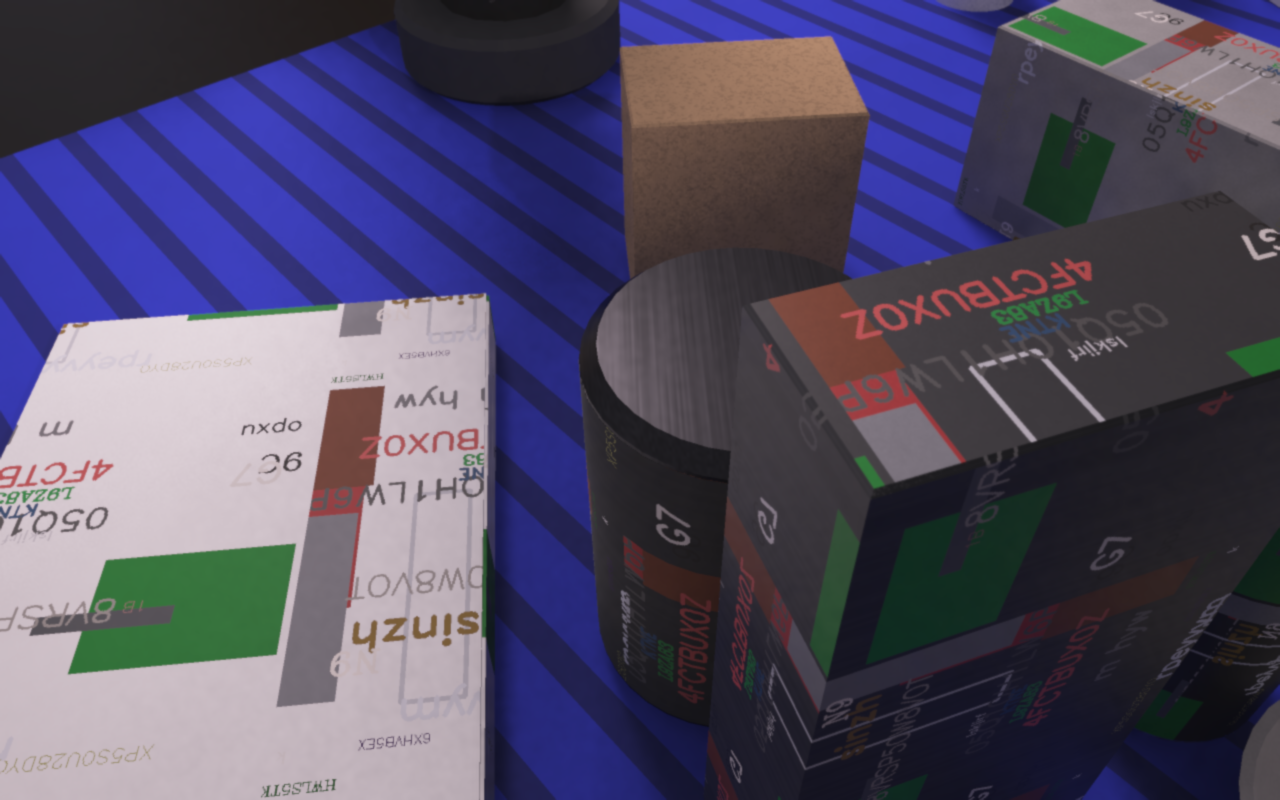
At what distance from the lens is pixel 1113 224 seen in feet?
0.49

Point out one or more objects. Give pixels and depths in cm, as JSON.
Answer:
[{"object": "box", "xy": [739, 149], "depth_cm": 33.6}]

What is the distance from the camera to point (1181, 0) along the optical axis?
1.920 feet

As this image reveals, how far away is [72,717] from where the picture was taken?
0.821 ft

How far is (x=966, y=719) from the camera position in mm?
174

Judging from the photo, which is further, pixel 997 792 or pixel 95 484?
pixel 95 484

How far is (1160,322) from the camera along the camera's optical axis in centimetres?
13.5

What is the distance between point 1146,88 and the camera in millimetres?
346

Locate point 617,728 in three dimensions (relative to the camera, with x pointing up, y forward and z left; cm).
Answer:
(-8.9, 27.0, 0.6)

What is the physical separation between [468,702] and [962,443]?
171mm

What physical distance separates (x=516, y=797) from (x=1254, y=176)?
30.2 centimetres

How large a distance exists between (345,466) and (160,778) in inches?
4.00

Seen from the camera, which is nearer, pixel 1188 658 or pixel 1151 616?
pixel 1151 616

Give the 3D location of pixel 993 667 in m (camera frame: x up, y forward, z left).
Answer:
(-0.044, 0.162, -0.058)

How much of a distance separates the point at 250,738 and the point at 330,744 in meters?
0.02

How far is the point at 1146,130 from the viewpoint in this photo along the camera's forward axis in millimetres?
352

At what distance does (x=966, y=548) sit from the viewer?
131 mm

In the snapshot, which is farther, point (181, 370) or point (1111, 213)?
point (1111, 213)
